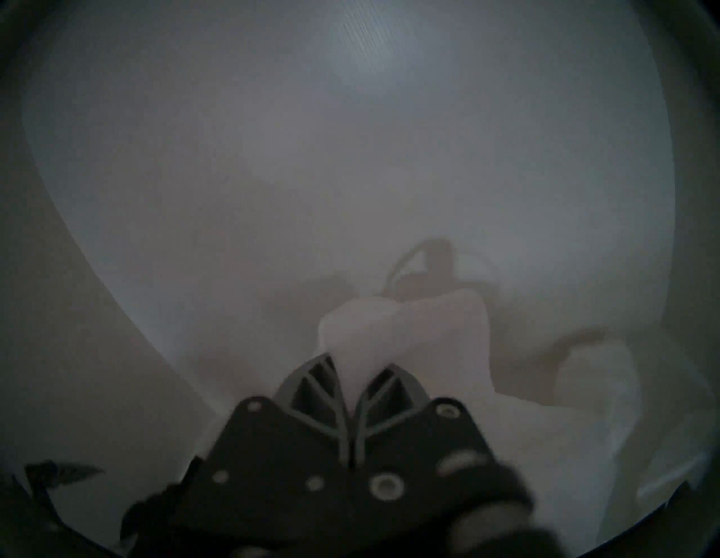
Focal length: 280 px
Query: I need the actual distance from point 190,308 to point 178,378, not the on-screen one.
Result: 23.3 cm.
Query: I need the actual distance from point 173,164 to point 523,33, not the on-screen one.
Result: 44.5 cm.
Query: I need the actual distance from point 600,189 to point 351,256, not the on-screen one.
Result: 32.2 cm.
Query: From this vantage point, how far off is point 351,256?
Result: 37.2 cm.
